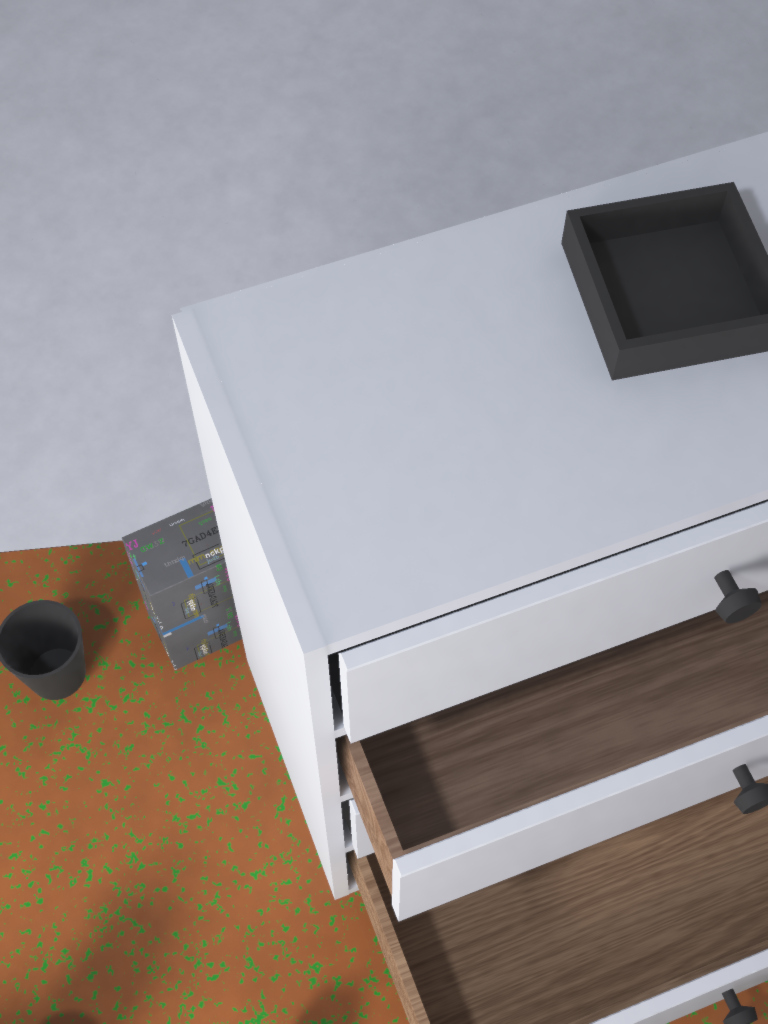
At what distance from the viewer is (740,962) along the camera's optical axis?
41.42 inches

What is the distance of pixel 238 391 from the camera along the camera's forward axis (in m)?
0.820

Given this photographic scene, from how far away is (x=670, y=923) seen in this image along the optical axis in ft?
3.862

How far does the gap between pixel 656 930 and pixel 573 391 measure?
0.570 m

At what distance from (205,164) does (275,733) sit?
5.706ft

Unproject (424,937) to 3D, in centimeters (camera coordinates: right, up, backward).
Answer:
(3.5, -36.3, -117.1)

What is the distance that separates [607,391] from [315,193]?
1.966 meters

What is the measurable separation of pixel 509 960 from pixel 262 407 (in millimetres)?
590

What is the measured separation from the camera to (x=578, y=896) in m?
1.188

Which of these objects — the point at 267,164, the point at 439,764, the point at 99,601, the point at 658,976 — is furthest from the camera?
the point at 267,164

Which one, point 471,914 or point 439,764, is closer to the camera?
point 439,764

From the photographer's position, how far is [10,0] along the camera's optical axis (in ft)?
9.706

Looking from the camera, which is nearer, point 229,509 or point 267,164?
point 229,509

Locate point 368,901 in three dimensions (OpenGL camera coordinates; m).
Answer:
(-0.013, -0.322, -1.136)

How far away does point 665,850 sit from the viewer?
120.8cm

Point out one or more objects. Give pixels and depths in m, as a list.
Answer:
- cup (44, 648): 1.310 m
- tray (670, 279): 0.858 m

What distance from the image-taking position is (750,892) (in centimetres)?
119.0

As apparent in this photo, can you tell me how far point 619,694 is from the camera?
1001 millimetres
